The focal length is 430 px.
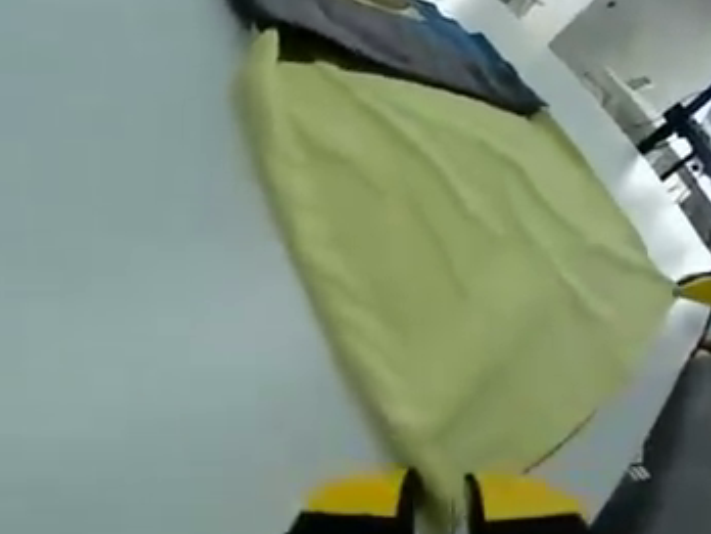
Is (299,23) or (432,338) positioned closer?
(432,338)

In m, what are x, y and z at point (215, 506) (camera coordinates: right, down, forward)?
(-0.038, 0.059, 0.094)

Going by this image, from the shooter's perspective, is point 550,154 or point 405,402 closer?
point 405,402

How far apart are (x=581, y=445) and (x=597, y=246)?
18.2cm

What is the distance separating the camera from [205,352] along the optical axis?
4.63 inches

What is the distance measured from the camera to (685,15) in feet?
10.460

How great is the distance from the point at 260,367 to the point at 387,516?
58 mm

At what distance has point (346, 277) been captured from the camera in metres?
0.158

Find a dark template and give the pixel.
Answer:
[381, 15]

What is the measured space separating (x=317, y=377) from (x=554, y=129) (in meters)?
0.380

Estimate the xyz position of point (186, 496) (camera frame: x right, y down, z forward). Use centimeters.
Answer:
(-4.5, 5.6, 9.2)

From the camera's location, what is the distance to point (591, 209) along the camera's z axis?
33.1 cm

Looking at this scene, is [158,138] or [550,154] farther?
[550,154]

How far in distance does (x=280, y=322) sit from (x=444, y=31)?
15.42 inches

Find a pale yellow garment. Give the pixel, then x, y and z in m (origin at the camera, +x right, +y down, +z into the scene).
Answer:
[442, 242], at (0.040, -0.012, 0.196)

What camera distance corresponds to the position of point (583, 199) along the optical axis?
0.333m

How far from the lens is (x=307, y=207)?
0.547ft

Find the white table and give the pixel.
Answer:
(29,283)

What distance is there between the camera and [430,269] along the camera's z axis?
0.181 m

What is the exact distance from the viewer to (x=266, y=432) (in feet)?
0.370
